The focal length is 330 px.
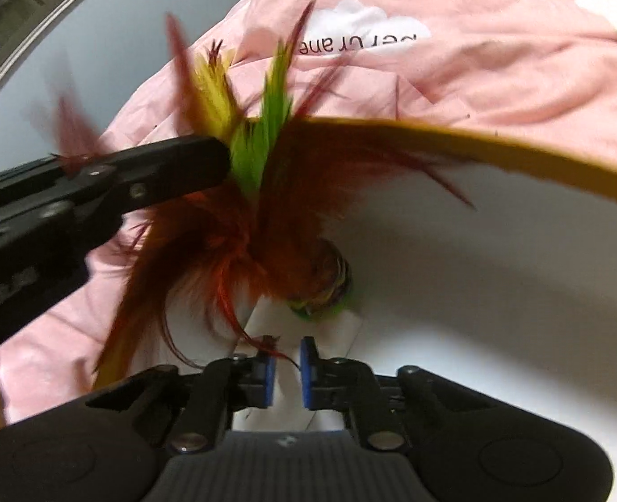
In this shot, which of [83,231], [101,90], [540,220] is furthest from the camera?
[101,90]

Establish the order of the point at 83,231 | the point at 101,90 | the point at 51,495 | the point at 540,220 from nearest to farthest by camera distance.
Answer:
1. the point at 51,495
2. the point at 83,231
3. the point at 540,220
4. the point at 101,90

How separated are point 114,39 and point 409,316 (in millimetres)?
1430

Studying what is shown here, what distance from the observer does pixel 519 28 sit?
0.656ft

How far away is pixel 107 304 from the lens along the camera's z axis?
0.199 metres

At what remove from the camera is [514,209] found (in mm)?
167

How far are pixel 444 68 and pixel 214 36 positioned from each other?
0.333m

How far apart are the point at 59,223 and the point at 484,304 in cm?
17.9

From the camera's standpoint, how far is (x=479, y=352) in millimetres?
150

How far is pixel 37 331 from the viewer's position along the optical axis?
189 mm

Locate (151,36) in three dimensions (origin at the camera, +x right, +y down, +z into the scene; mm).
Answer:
(-639, -908, 1079)

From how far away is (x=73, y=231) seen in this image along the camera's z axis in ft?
0.203

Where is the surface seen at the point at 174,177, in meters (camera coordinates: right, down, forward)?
(-0.043, -0.024, 0.102)

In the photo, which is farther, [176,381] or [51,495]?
[176,381]

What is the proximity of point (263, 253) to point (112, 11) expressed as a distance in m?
1.431

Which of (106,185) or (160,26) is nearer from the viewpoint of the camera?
(106,185)

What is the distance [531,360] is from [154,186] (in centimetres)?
17.9

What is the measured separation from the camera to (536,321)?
0.137 metres

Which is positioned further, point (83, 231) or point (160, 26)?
point (160, 26)

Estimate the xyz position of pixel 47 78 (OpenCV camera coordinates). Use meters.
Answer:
(-0.933, -0.648, 0.814)

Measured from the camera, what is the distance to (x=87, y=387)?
0.628 feet

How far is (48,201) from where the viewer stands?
0.061 metres

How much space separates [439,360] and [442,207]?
0.294 ft
